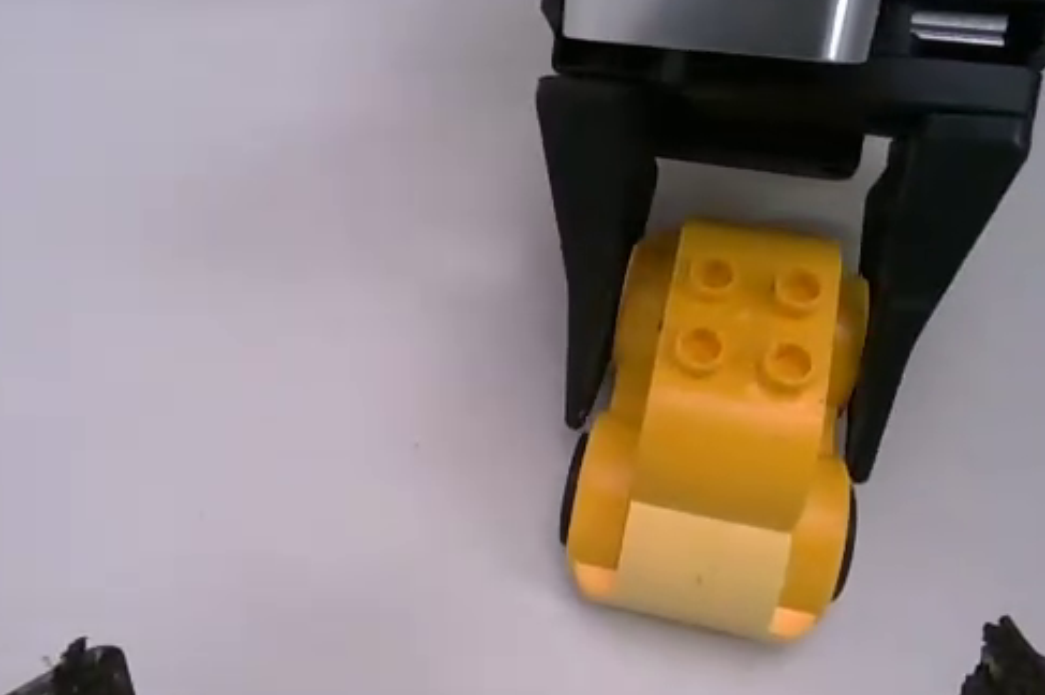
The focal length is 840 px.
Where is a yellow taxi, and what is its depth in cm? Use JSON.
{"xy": [722, 423], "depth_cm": 16.0}
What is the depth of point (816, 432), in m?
0.157
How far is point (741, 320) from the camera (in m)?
0.166
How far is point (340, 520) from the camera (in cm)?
20.7
